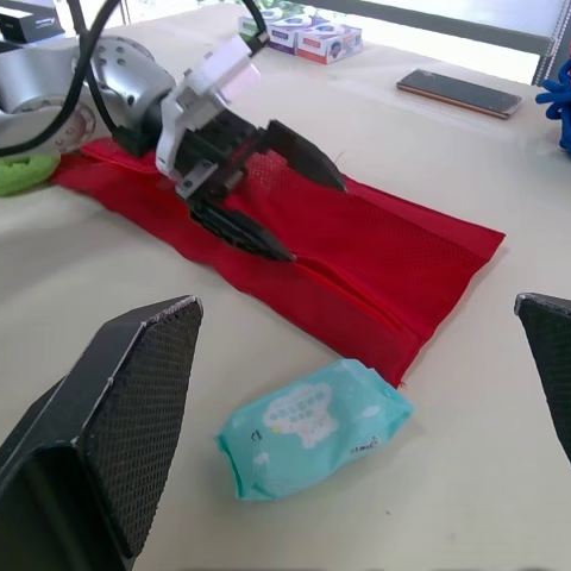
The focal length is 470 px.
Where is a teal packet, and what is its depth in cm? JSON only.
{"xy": [293, 437], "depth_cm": 23.5}
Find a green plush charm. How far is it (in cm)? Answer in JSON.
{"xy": [2, 177], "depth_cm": 40.6}
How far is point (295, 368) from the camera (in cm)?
28.8
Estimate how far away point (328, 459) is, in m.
0.231
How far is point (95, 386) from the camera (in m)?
0.063
